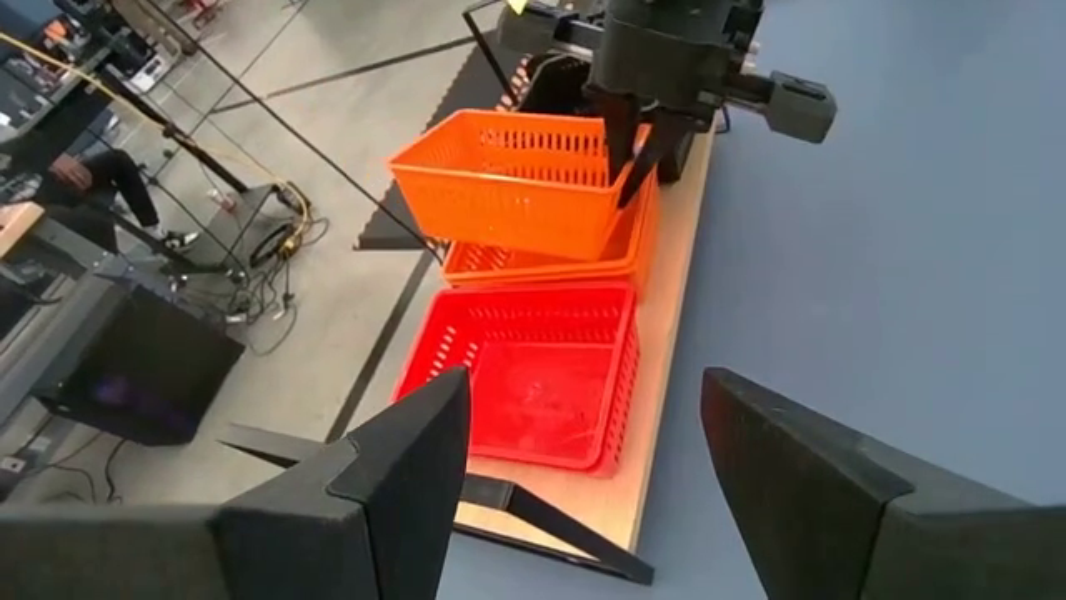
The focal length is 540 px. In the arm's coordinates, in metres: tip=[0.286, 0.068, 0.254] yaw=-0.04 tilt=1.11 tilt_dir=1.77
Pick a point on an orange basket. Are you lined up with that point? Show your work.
Orange basket: pixel (558, 267)
Where the gripper would land, going straight down: below the picture
Offset right in the picture ≈ -0.063 m
Offset up in the picture ≈ 0.189 m
Picture right, in the arm's axes = (cos(yaw), sin(yaw)) = (cos(-0.04), sin(-0.04)) = (0.999, -0.040)
Picture up, in the arm's axes = (-sin(yaw), cos(yaw)) = (0.040, 0.999)
Move = offset right × picture right + offset up × picture up = -0.063 × (0.999, -0.040) + 0.189 × (0.040, 0.999) = (-0.055, 0.191) m
New position = tip + move = (0.286, 0.068) + (-0.055, 0.191) = (0.231, 0.259) m
Distance to move = √((-0.055)² + 0.191²) = 0.199 m
Lined up (within 0.02 m)? 0.199 ≥ 0.02, so no
